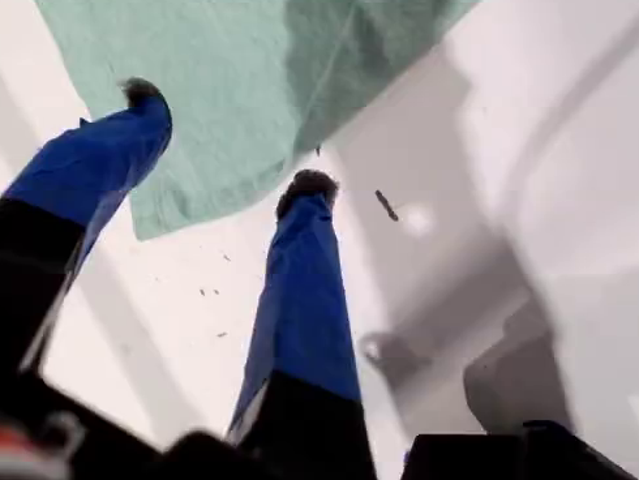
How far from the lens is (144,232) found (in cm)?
31.6

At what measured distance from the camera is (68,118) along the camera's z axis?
32.4 centimetres

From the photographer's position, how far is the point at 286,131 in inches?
10.23

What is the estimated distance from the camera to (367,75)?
0.23m

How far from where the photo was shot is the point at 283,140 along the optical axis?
0.857 feet

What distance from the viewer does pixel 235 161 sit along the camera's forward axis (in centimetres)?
27.5

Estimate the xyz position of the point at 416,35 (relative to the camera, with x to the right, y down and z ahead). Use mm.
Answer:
(32, -69, 218)

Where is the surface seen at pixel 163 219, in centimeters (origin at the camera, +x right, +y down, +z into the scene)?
(-7.6, -1.0, 30.5)

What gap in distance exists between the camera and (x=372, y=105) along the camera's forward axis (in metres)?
0.24

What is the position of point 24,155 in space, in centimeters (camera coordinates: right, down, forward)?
(-16.5, -4.7, 34.9)

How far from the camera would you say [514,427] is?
0.26 meters

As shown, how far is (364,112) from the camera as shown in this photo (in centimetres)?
23.9
